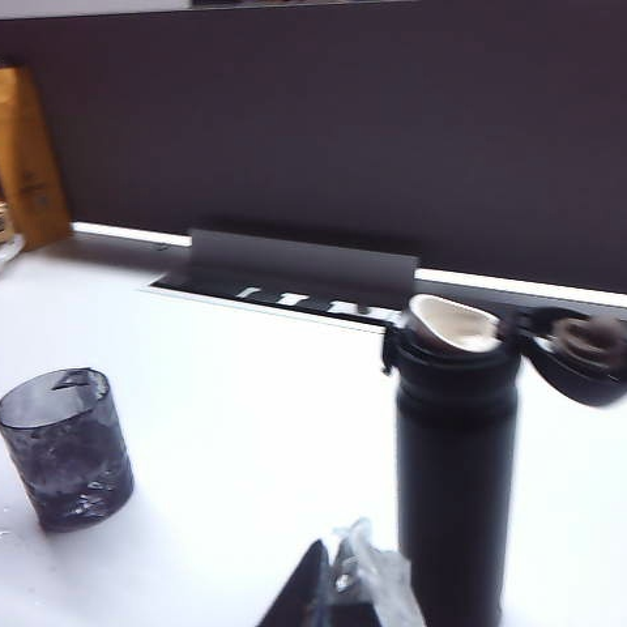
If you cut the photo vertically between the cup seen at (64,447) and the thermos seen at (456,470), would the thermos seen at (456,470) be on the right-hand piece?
Yes
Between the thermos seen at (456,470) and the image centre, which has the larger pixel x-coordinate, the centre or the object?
The object
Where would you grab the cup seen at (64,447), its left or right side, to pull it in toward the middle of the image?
Right
